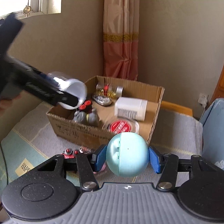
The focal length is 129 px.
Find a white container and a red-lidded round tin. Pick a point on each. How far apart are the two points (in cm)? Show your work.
White container: pixel (130, 107), depth ≈ 32.8 cm
Red-lidded round tin: pixel (122, 126), depth ≈ 27.9 cm
Offset across the image ≈ 5.0 cm
Depth offset = 32.8 - 27.9 = 4.9 cm
Straight-line distance = √(offset across the image² + depth offset²) = √(5.0² + 4.9²) = 7.0 cm
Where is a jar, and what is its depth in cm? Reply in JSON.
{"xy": [77, 89], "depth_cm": 20.1}
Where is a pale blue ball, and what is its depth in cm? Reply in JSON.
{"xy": [126, 154], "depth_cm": 12.0}
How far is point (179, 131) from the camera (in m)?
0.351
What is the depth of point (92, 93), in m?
0.447
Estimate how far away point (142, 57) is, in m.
1.017
